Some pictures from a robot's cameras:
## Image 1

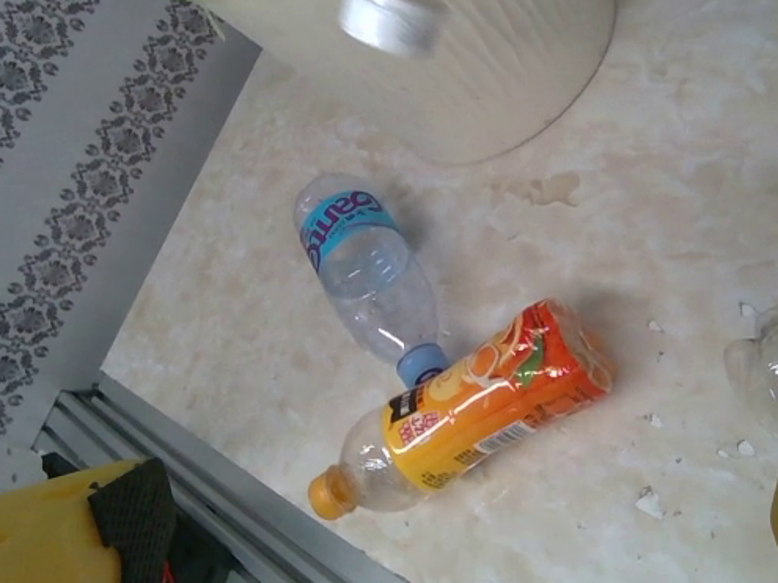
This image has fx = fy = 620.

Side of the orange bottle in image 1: right.
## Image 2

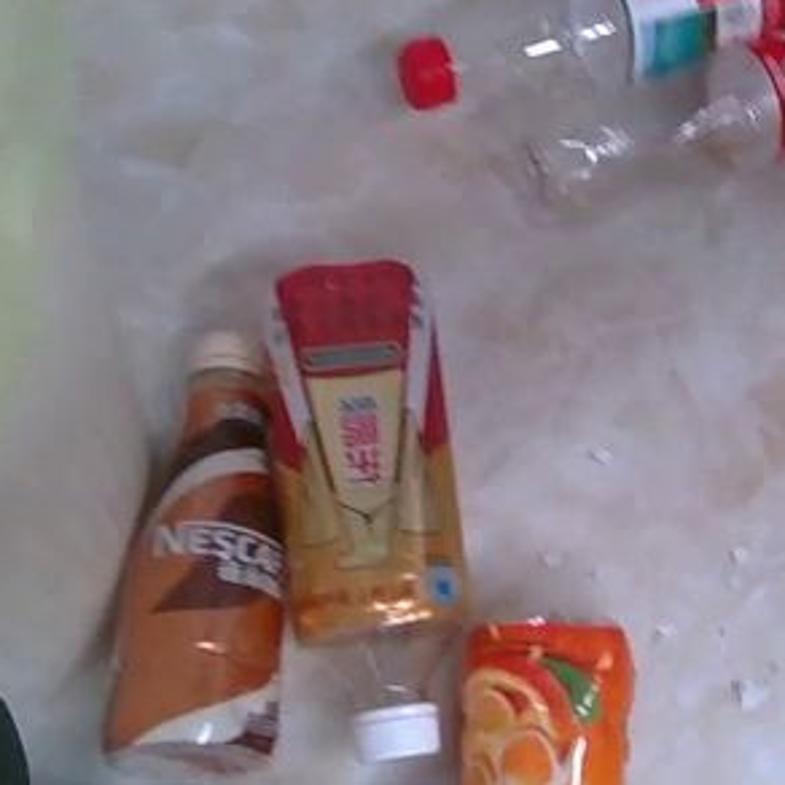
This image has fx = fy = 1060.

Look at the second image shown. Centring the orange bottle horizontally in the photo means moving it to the right.
